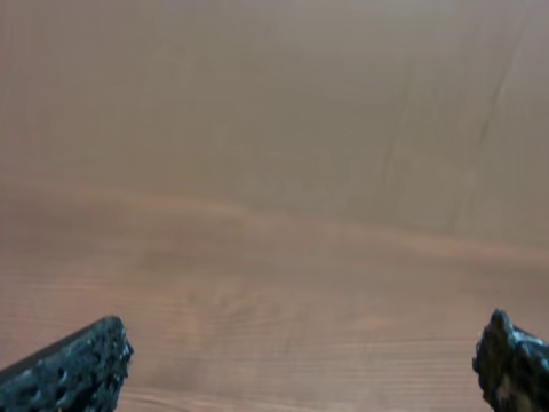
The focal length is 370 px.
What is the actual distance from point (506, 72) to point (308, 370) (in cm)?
52.6

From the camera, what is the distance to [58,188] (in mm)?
619

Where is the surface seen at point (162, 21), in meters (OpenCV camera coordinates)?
(-0.160, -0.268, 0.554)

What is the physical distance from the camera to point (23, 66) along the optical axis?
1.955 feet

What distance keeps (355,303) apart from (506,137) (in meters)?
0.394

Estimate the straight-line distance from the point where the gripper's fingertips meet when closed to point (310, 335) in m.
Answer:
0.299

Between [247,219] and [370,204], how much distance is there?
213 millimetres

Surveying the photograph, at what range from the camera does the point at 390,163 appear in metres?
0.606

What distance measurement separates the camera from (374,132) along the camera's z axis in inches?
23.20

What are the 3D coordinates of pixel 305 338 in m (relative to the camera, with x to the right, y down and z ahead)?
(0.032, 0.133, 0.372)

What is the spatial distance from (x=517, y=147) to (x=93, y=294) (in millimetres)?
646

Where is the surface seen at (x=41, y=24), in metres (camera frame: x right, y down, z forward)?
(-0.336, -0.264, 0.570)

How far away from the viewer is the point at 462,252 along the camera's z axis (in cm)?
58.3

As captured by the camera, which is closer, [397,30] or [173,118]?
[397,30]

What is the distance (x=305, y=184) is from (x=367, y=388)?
0.367m

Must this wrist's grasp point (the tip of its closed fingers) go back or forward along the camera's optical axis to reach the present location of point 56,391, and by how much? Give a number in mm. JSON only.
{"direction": "back", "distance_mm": 22}

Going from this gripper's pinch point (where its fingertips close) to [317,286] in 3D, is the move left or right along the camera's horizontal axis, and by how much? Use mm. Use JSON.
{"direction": "right", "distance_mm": 45}

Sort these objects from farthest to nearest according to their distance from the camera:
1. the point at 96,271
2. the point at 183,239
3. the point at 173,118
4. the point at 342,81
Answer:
the point at 173,118, the point at 342,81, the point at 183,239, the point at 96,271

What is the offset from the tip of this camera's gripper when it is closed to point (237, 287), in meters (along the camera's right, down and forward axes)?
(-0.050, 0.061, 0.340)

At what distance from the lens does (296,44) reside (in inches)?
21.66

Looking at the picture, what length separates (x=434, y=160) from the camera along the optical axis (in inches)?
23.61

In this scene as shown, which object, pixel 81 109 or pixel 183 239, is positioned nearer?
pixel 183 239

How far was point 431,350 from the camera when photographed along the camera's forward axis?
37.2 cm

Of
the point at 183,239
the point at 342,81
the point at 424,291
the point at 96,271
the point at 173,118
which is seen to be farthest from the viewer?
the point at 173,118

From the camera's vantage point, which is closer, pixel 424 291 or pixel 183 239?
pixel 424 291

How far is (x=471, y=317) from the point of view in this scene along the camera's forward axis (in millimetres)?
428

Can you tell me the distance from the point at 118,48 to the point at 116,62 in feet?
0.067
